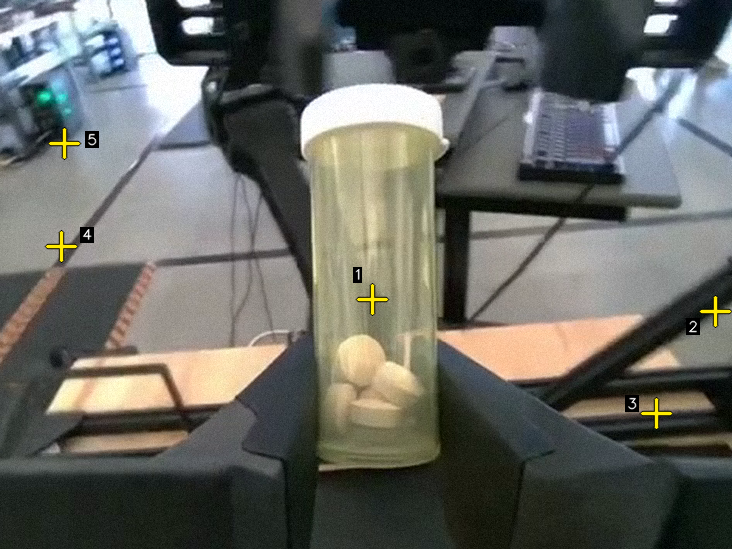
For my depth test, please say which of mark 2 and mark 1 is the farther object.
Mark 2
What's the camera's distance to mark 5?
3944 mm
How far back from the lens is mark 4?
2594 mm
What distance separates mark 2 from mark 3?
150 mm
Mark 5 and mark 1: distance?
4730 mm
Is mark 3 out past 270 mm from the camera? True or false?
True
